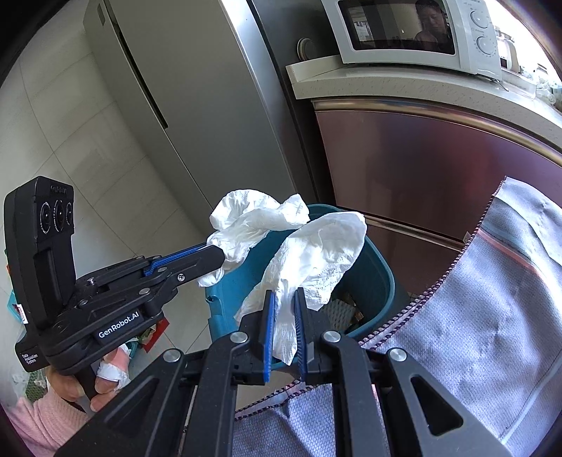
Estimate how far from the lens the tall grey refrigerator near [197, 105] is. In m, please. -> ~0.458 m
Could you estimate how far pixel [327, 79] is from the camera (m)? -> ~0.331 m
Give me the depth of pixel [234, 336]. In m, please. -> ~0.078 m
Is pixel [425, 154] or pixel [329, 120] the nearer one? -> pixel [425, 154]
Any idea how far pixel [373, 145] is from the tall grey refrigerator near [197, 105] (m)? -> ~0.451 m
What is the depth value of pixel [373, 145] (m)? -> ~0.396 m
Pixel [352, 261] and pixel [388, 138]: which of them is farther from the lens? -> pixel [388, 138]
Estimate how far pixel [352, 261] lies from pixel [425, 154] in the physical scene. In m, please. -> ~0.363 m
